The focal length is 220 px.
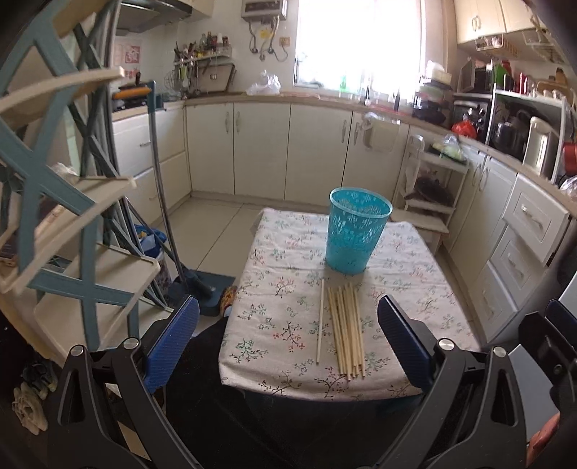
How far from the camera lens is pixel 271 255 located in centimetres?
51.9

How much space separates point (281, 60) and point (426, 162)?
1.37 m

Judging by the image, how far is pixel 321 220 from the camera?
0.67 meters

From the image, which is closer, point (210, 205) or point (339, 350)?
point (339, 350)

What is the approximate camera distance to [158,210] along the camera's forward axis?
4.124 ft

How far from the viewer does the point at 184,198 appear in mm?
1569

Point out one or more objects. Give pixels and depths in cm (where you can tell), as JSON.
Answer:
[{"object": "blue-and-cream shelf rack", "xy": [71, 217]}, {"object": "floral cloth", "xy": [273, 310], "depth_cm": 38.9}, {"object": "blue perforated plastic cup", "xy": [355, 231], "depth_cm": 41.4}, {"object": "small white stepped shelf", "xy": [429, 202], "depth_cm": 110.9}]

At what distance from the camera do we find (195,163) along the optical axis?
1492 millimetres

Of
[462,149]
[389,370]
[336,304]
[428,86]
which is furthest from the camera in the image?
[428,86]

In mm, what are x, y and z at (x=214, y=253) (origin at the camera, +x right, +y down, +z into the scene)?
(-399, 103, 1176)

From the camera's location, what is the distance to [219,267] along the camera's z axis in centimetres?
109.6

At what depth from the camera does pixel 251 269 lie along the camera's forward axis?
0.47 metres

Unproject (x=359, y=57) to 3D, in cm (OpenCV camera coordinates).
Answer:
(59.2, -144.4, 131.8)

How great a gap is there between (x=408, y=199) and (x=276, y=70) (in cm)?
143.7

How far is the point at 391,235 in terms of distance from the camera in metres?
0.63

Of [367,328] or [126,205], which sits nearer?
[367,328]

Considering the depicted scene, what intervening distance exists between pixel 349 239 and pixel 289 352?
0.790ft

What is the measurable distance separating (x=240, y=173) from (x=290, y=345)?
4.424 feet
